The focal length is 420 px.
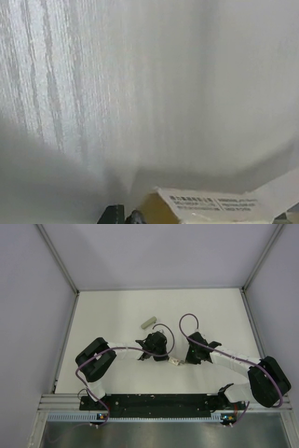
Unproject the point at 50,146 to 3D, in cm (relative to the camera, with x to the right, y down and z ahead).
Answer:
(-2.9, 1.0, 12.2)

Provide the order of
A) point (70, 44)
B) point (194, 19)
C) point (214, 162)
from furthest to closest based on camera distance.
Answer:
point (214, 162) → point (194, 19) → point (70, 44)

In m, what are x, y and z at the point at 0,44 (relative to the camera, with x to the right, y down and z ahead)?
(-0.037, -0.017, 0.105)

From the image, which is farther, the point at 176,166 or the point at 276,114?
the point at 276,114

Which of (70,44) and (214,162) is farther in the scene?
(214,162)

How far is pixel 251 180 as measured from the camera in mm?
185

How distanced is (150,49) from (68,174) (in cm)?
4.6

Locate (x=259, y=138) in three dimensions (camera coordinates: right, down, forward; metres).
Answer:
(0.045, 0.011, 0.178)

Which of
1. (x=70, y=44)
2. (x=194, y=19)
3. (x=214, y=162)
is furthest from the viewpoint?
(x=214, y=162)

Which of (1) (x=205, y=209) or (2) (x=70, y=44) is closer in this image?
(2) (x=70, y=44)

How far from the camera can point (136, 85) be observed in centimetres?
13.3

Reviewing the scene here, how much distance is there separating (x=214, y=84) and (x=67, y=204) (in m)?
0.066

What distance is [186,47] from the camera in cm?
13.9

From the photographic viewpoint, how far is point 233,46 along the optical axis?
0.151m

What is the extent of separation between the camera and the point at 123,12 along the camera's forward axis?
122 millimetres

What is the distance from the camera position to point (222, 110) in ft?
0.522

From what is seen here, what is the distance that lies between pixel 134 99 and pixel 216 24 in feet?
0.121

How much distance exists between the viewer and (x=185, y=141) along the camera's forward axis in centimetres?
15.4

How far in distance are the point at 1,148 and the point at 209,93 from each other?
0.075 metres

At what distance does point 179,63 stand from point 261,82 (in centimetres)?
4.2

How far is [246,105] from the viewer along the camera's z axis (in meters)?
0.166

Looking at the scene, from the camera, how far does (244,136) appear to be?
17.1cm
